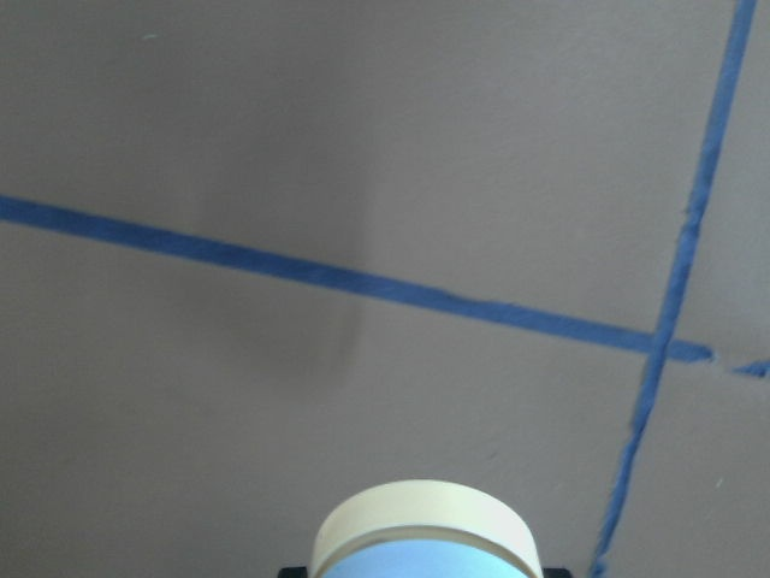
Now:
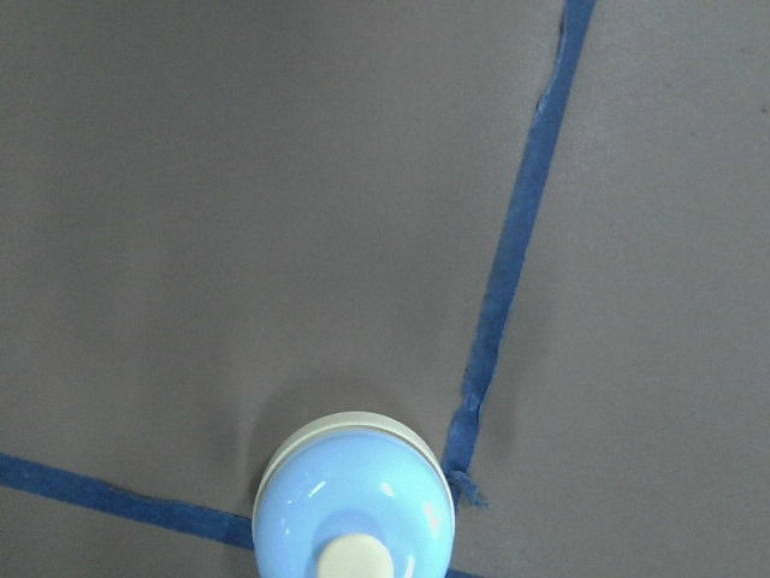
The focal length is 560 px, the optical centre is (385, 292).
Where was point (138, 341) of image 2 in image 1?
[462, 185]
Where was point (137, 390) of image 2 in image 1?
[463, 222]
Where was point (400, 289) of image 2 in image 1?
[642, 139]
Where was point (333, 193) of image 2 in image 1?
[595, 67]
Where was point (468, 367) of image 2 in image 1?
[688, 194]
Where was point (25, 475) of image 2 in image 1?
[388, 288]
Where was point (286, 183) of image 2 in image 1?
[562, 61]
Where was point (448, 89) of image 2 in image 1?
out of view
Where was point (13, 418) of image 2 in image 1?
[377, 247]
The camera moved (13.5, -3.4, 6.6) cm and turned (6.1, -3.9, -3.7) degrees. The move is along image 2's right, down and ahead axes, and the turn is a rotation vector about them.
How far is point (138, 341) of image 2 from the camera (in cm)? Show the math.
Match in image 1: (462, 185)
Lens distortion: small
Corrected for the turn = (462, 185) rotated by (-6.1, 3.9, 3.7) degrees = (505, 251)
Shift in x = 505 - 138 = 367 px
Pixels from centre = 505 - 385 = 120 px
Depth = (focal length * move right - pixels from centre * move ahead) / shift = (560 * 13.5 - 120 * 6.6) / 367 = (7560 - 792) / 367 = 6768 / 367 = 18.4 cm
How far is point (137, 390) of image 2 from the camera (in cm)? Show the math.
Match in image 1: (463, 222)
Lens distortion: small
Corrected for the turn = (463, 222) rotated by (-6.1, 3.9, 3.7) degrees = (504, 288)
Shift in x = 504 - 137 = 367 px
Pixels from centre = 504 - 385 = 119 px
Depth = (focal length * move right - pixels from centre * move ahead) / shift = (560 * 13.5 - 119 * 6.6) / 367 = (7560 - 785.4) / 367 = 6774.6 / 367 = 18.5 cm
